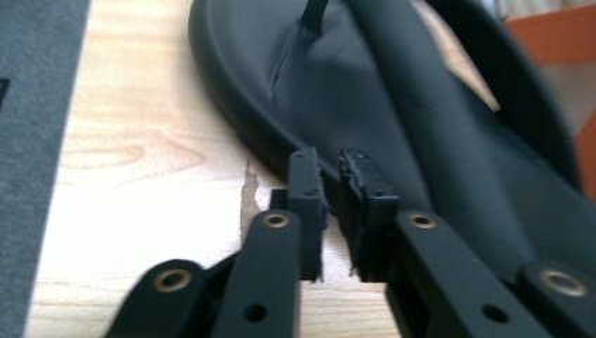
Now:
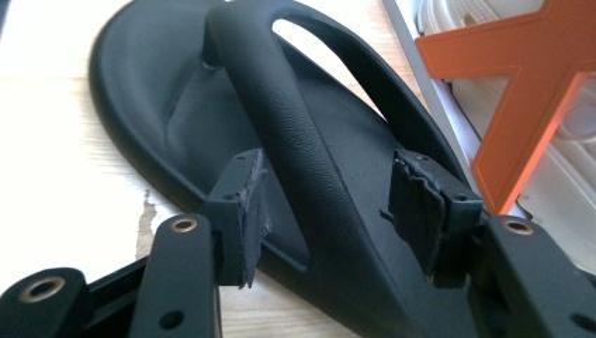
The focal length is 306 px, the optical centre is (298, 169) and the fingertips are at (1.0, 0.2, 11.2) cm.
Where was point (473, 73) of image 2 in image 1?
[569, 60]
